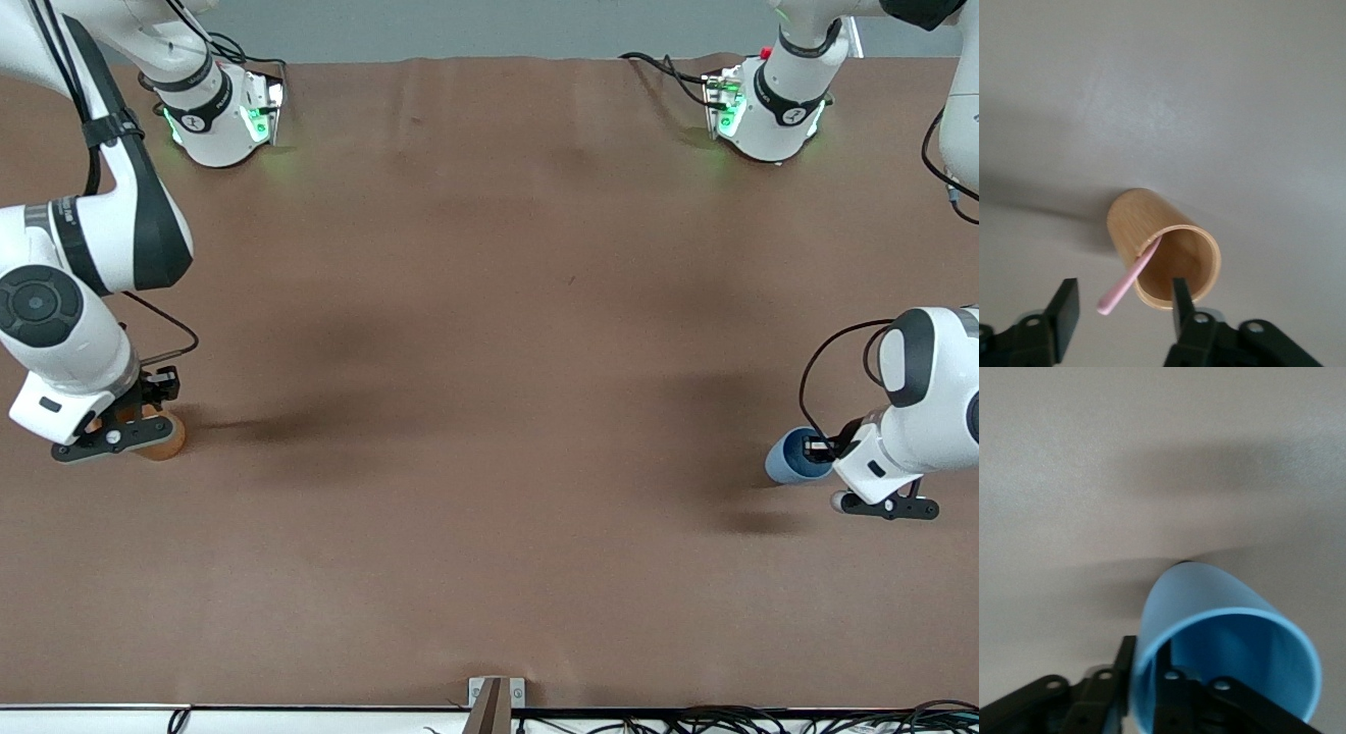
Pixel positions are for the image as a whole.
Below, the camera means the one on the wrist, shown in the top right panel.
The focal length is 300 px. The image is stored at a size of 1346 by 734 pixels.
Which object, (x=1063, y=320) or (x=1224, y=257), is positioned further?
(x=1224, y=257)

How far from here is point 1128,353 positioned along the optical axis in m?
0.404

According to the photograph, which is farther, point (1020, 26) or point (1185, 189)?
point (1185, 189)

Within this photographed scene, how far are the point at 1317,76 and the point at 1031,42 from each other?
34.9 cm

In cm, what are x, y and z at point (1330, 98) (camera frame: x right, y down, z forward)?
(22.6, -11.4, 41.1)

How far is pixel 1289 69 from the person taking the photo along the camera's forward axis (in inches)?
15.00

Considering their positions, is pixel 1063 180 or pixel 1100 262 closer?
pixel 1063 180

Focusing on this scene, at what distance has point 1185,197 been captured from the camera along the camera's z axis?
1.231 ft

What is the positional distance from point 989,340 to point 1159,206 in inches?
7.98

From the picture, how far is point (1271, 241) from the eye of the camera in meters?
0.436

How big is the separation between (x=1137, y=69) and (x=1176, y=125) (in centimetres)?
7.6

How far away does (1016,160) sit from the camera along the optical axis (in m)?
0.301

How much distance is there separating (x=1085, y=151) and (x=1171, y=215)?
0.417 feet

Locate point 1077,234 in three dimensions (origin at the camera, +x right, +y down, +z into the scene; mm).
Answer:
(-100, 60, 341)

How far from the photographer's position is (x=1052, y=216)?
0.327m

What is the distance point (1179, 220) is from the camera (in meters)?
0.257

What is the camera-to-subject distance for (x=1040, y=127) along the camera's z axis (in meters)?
0.302
